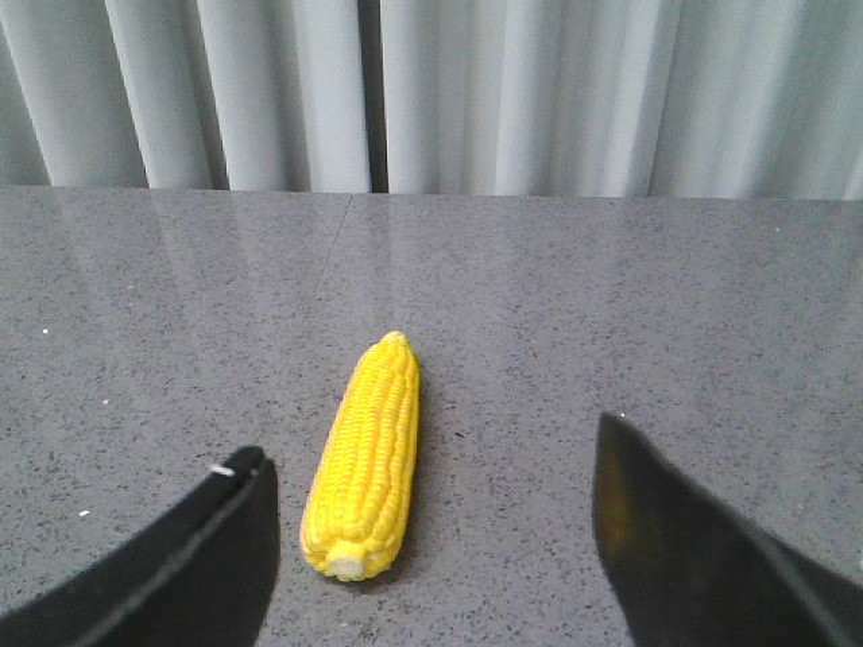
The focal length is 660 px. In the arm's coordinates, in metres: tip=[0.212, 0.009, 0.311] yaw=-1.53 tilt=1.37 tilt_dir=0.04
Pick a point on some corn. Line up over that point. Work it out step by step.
Corn: pixel (355, 518)
Spot straight below the gripper: below the image
Error right in the image ~ -0.044 m
Error up in the image ~ 0.125 m
Image right, in the arm's axes = (cos(yaw), sin(yaw)) = (cos(-1.53), sin(-1.53)) = (0.041, -0.999)
Image up, in the arm's axes = (-sin(yaw), cos(yaw)) = (0.999, 0.041)
Move = error right * image right + error up * image up = -0.044 * (0.041, -0.999) + 0.125 * (0.999, 0.041) = (0.123, 0.049) m
New position = tip + move = (0.212, 0.009) + (0.123, 0.049) = (0.335, 0.058) m
Length of the move = sqrt(0.123**2 + 0.049**2) = 0.132 m
Lined up before moving (within 0.02 m)? 0.132 >= 0.02, so no
